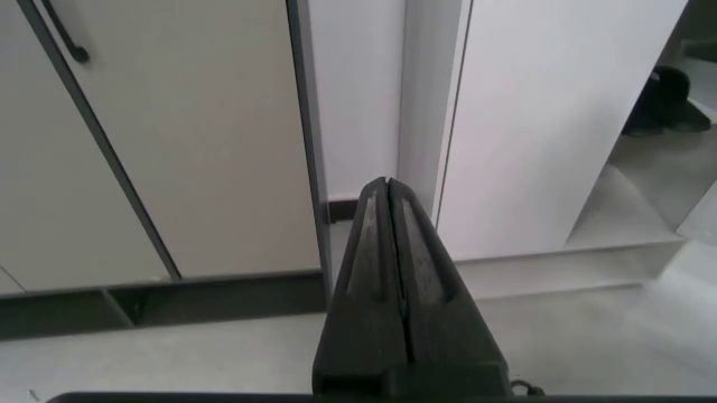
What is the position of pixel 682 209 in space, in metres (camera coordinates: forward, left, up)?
(0.541, -0.487, -0.005)

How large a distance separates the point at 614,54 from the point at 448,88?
0.164 metres

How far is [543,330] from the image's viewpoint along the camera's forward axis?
57.4 cm

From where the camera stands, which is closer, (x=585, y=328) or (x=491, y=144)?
(x=491, y=144)

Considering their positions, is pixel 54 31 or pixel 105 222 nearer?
pixel 54 31

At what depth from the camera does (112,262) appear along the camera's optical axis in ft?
1.552

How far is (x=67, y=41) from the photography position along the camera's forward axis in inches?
12.19

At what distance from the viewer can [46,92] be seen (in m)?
0.337

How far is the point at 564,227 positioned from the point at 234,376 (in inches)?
20.02

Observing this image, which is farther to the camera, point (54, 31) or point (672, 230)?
point (672, 230)

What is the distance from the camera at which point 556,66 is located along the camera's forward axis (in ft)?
1.170

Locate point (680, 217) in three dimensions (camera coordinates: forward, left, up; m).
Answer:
(0.545, -0.488, -0.017)

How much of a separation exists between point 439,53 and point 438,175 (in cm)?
13.2

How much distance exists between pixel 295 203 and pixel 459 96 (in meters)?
0.217

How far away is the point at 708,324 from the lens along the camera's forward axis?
57.4 centimetres

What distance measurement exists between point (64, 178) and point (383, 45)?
433 mm

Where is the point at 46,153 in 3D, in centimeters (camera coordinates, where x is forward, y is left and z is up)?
(37.4, 31.7, 5.4)

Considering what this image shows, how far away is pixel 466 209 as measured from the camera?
468mm

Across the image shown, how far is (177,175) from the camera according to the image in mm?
401

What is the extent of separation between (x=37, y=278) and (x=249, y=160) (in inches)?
13.63

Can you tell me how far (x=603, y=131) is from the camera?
412mm
